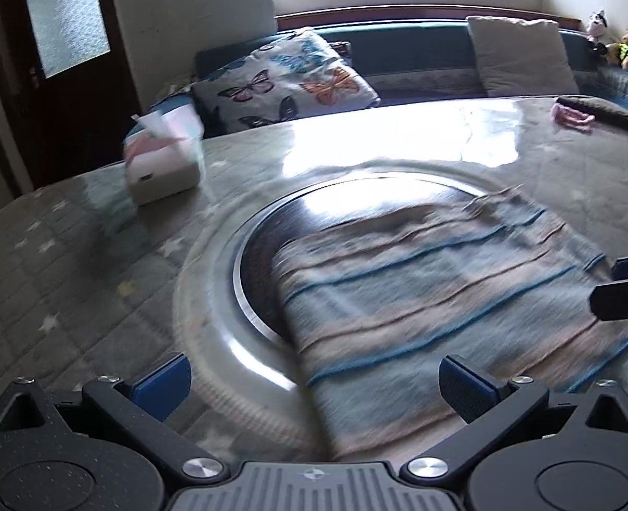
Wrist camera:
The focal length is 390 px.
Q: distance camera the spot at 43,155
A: 192.0 cm
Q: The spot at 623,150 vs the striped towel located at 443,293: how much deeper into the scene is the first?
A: 17.4 cm
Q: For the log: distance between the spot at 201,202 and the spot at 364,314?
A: 24.3 cm
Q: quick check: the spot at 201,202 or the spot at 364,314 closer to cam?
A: the spot at 364,314
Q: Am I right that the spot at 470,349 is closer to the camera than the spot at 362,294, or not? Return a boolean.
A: true
